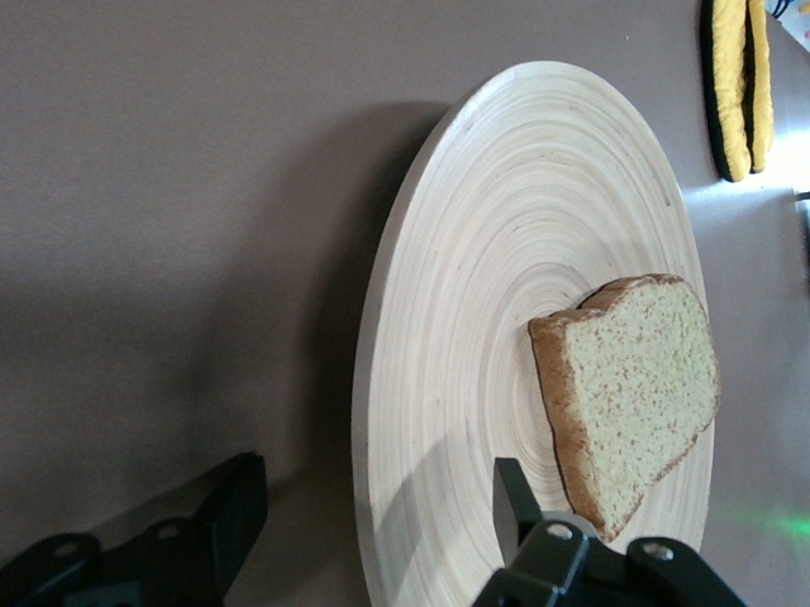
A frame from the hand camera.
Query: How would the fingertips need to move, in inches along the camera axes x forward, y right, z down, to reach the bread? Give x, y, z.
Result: (4.0, 5.2, -0.9)
